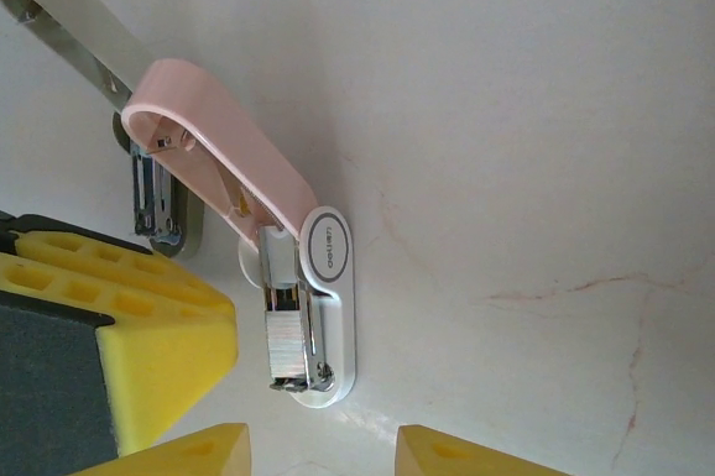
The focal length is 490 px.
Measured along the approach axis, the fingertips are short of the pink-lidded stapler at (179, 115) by 4.5 centimetres.
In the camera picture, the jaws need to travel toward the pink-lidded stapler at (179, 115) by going up.
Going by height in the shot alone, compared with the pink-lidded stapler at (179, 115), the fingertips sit lower.
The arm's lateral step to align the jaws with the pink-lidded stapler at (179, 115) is 3.3 centimetres to the left.
